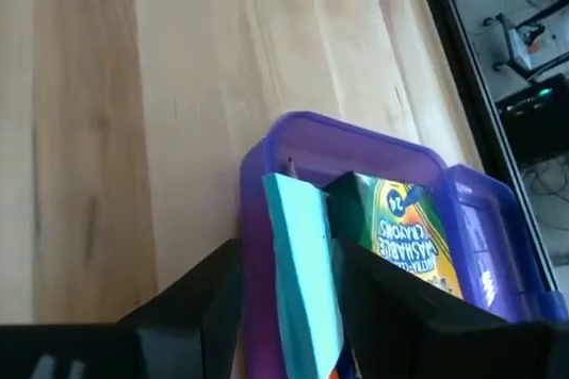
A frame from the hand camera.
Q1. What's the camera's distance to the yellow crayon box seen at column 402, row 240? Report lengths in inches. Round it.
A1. 7 inches, roughly.

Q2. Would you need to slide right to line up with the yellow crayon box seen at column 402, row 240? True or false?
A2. true

